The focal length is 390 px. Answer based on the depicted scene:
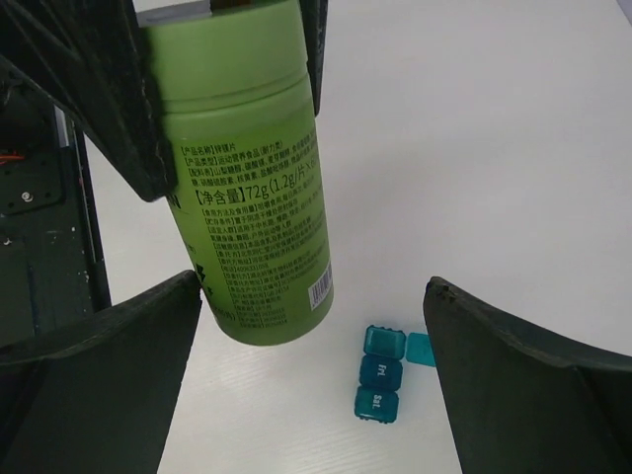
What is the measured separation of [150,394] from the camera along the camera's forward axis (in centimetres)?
10.6

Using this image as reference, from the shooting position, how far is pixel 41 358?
67 mm

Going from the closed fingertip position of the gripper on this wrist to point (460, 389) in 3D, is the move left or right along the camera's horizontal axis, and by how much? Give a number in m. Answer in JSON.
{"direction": "right", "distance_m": 0.044}

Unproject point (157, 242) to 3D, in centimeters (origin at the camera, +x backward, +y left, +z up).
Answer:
(-42.0, 17.4, -0.6)

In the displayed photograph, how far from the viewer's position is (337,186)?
436 millimetres

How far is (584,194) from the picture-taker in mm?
434

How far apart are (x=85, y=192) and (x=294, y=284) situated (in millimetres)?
410

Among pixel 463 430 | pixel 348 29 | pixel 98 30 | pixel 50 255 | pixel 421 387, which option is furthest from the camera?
pixel 348 29

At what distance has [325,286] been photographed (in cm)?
14.0

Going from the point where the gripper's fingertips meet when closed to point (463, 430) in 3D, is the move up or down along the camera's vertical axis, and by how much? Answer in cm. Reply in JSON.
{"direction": "down", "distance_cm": 3.7}

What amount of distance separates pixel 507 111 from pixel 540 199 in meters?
0.115

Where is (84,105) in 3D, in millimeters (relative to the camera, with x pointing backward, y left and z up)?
(-92, 56, 32)

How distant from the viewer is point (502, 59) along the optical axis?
0.478 m

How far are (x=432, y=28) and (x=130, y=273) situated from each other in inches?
18.41

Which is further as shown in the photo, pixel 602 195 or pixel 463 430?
pixel 602 195

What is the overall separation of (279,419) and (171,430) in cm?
10.6

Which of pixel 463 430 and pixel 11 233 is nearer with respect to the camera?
pixel 463 430

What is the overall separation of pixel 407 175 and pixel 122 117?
38.6cm

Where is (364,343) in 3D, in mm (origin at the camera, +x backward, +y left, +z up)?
(-380, -47, -105)

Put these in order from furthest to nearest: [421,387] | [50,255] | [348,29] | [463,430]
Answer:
[348,29]
[50,255]
[421,387]
[463,430]

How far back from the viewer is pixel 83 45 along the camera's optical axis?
0.244 feet

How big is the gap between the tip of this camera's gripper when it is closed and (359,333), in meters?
0.264

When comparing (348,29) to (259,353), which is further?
(348,29)

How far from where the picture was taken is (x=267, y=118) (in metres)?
0.095

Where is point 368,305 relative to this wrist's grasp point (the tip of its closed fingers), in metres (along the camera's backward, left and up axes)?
(-0.254, -0.056, -0.054)

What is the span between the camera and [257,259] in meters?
0.115

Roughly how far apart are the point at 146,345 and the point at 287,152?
0.064 m
